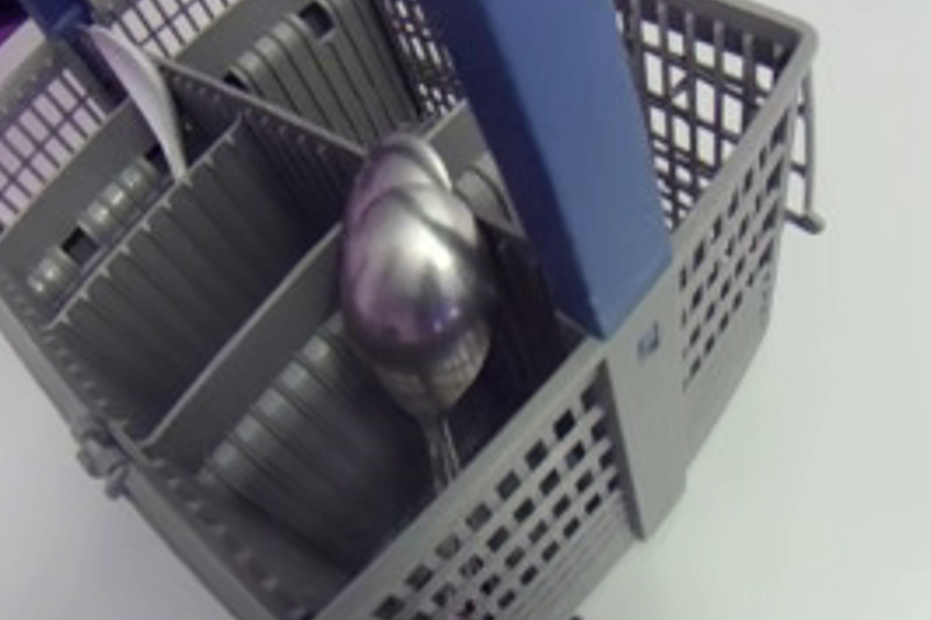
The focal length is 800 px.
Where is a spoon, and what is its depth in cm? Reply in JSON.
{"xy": [414, 285], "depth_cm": 13.7}
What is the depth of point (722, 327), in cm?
18.0
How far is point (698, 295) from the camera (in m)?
0.152
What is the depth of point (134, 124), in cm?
19.3
